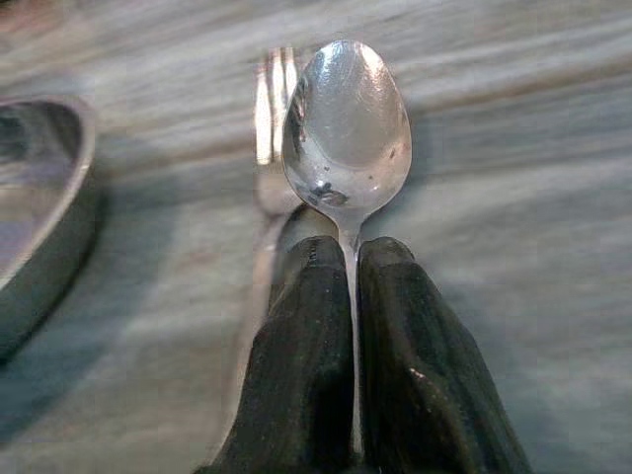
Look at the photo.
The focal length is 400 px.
[request] Would you say pixel x=243, y=20 lies more than 10 centimeters from where the camera is?
Options: No | Yes
[reply] Yes
[request] From the camera's point of view, which is nearer: pixel x=397, y=88 or pixel x=96, y=339?
Options: pixel x=96, y=339 | pixel x=397, y=88
[reply] pixel x=96, y=339
[request] Give me the range from the camera to pixel x=375, y=112.
Options: 27 centimeters | 6 centimeters | 13 centimeters | 58 centimeters
[reply] 13 centimeters
